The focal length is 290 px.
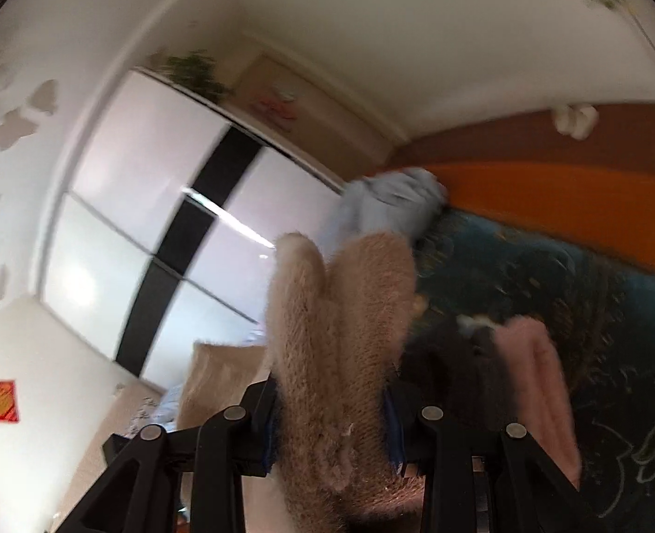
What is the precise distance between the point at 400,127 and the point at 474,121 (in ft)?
3.816

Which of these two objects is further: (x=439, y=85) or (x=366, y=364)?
(x=439, y=85)

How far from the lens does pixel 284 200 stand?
1.742 m

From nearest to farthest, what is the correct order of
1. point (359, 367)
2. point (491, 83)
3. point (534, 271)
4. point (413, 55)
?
1. point (359, 367)
2. point (534, 271)
3. point (491, 83)
4. point (413, 55)

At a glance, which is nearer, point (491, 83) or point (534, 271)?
point (534, 271)

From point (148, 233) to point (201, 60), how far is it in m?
1.266

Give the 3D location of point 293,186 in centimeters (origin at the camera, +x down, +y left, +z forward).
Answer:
(-49.4, 21.2, 172.5)

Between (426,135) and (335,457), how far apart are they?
2.987m

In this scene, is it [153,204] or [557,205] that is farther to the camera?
[153,204]

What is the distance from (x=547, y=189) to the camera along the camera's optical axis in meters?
0.367

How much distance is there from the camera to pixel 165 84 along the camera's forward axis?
1.408 m

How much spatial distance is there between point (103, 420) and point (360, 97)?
3.722 meters

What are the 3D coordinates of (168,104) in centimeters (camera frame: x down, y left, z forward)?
(-108.1, 104.1, 145.1)

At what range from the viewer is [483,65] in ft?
3.873

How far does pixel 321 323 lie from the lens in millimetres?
107

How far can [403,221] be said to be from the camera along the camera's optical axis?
604 millimetres

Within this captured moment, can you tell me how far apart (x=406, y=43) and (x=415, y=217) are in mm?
1685

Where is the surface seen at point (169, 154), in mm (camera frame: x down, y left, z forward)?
(-736, 1014, 1546)

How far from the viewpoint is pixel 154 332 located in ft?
6.000

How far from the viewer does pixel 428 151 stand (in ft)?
7.420

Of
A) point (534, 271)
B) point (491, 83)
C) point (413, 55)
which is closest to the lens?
point (534, 271)

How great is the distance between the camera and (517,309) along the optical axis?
1.051 ft

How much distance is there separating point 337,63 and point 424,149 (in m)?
1.203
